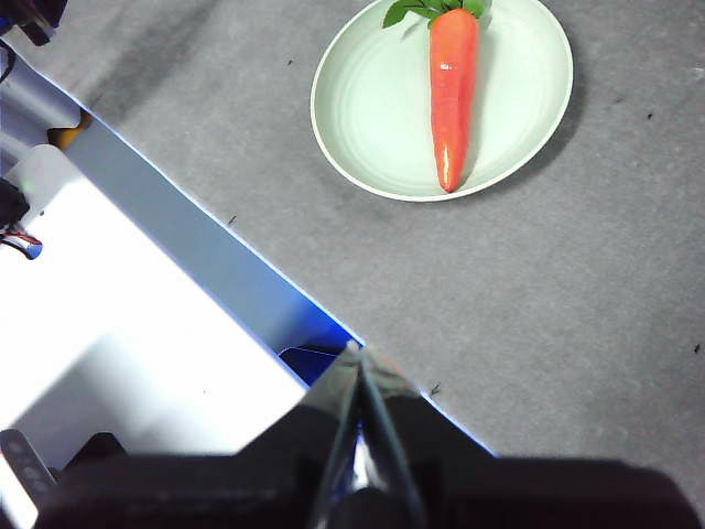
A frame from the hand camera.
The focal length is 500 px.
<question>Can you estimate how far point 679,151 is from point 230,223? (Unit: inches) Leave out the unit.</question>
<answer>13.4</answer>
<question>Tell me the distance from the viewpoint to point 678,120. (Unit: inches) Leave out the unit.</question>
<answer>13.6</answer>
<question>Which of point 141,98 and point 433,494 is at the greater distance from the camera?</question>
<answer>point 141,98</answer>
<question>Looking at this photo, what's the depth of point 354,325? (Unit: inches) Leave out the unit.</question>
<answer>14.3</answer>
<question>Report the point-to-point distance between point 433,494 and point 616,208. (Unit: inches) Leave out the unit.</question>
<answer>12.9</answer>
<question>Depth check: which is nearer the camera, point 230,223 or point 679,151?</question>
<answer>point 679,151</answer>
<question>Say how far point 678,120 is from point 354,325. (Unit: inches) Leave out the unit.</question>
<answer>10.6</answer>
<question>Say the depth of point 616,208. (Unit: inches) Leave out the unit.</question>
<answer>13.4</answer>
